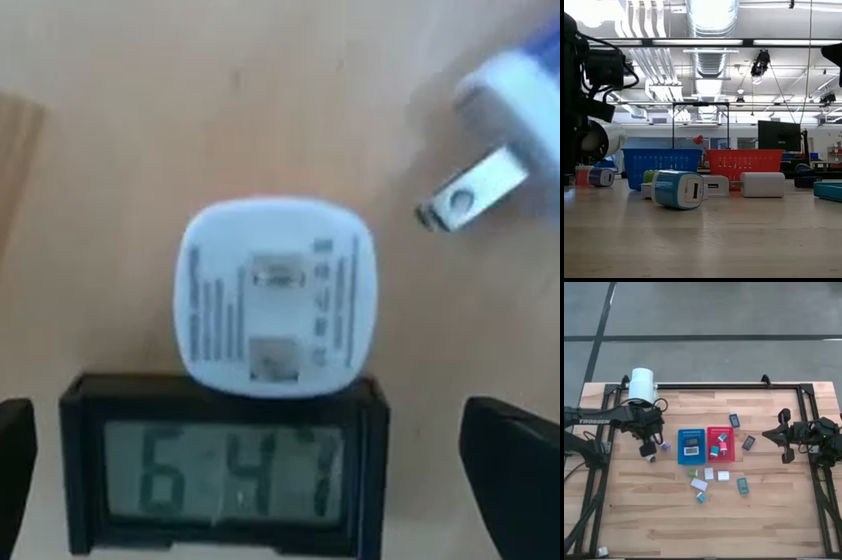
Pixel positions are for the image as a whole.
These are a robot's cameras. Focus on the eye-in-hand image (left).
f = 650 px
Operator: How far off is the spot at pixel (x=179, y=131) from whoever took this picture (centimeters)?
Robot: 12.3
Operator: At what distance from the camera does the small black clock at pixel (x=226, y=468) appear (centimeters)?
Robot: 12.1
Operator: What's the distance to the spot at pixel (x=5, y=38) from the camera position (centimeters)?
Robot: 11.9
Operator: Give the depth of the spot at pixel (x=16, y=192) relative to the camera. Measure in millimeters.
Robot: 124
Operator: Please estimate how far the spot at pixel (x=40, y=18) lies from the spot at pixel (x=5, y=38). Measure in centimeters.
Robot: 0.8
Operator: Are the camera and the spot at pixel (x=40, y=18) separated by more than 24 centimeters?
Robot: Nope
